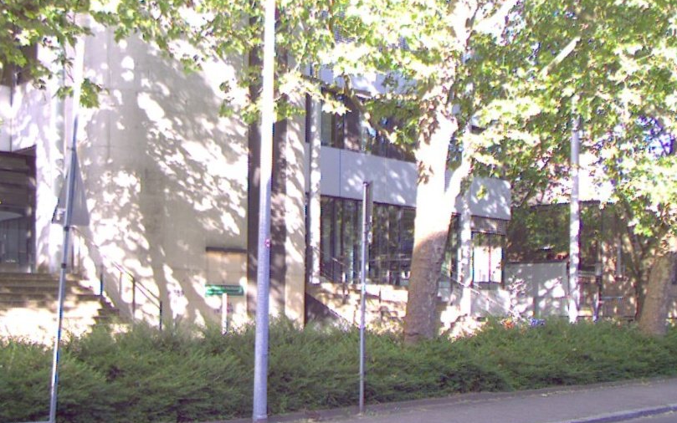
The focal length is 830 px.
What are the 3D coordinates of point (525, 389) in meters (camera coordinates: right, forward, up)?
(3.31, 15.00, -3.05)

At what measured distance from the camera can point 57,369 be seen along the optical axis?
8071mm

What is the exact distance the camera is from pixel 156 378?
9853mm

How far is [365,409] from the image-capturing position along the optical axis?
1183 centimetres

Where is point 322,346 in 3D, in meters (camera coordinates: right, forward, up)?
(-0.26, 12.76, -2.00)

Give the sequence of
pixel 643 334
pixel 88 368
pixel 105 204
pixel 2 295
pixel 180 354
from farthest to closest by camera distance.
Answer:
1. pixel 643 334
2. pixel 105 204
3. pixel 2 295
4. pixel 180 354
5. pixel 88 368

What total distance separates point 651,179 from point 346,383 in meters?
10.1

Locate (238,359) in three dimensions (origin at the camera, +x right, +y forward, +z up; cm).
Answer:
(-140, 1146, -199)

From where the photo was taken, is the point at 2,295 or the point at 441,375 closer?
the point at 441,375

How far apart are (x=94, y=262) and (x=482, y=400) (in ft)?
31.5

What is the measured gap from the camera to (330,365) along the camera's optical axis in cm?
1195

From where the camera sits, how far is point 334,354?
12354 millimetres

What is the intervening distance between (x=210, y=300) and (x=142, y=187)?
3.17 m

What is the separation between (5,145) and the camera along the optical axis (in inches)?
845

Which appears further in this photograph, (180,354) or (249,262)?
(249,262)

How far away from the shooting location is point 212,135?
67.2ft

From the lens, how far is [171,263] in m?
19.3

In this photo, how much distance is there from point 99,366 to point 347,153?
21729 mm

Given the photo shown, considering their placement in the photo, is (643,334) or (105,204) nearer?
(105,204)

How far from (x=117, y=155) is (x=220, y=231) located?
3174 mm

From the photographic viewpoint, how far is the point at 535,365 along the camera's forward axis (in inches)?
608

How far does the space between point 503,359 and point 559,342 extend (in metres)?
2.66

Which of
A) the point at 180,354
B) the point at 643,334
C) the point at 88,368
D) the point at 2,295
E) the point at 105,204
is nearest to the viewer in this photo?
the point at 88,368
